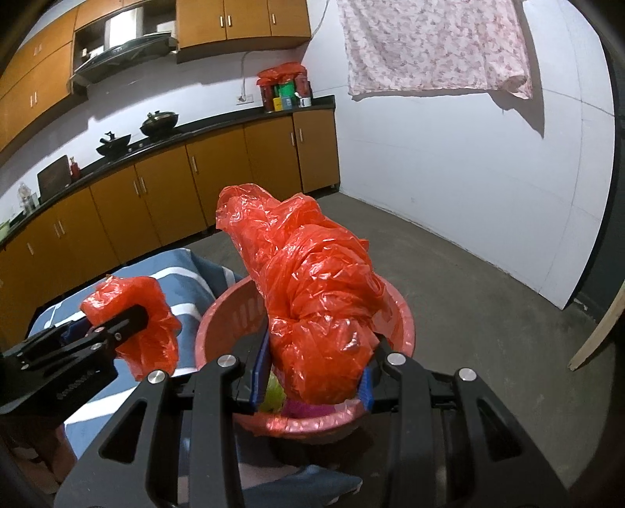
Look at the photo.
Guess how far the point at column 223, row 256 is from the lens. Depth: 1.403 m.
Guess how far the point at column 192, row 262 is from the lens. Depth: 0.510 m.
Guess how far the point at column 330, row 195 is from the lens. Depth: 2.050 m.
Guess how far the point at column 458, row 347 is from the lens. Depth: 0.692 m.
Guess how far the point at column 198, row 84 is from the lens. Depth: 1.508 m.
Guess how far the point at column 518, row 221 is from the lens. Depth: 0.812 m.
